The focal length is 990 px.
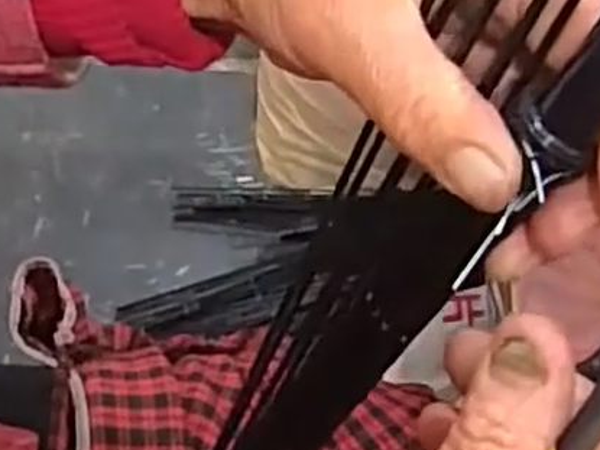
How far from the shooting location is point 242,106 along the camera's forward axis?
1.390 m

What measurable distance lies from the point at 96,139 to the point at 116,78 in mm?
111

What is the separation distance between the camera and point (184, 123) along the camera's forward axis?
140.0cm

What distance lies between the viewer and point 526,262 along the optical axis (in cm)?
25.4

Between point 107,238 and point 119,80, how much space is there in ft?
0.925

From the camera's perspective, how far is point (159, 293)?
1.246m

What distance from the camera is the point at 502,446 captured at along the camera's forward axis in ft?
0.673

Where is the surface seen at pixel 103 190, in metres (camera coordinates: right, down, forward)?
(-0.256, -0.043, 1.328)

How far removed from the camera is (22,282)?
63.7cm

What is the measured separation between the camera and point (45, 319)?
0.657 metres

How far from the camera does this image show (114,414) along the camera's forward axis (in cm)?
56.0

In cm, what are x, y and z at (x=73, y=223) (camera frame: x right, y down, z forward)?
(-29.0, 0.0, 129.7)

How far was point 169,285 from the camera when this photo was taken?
1250mm

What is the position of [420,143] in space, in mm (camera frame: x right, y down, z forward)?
(29, -19, 240)
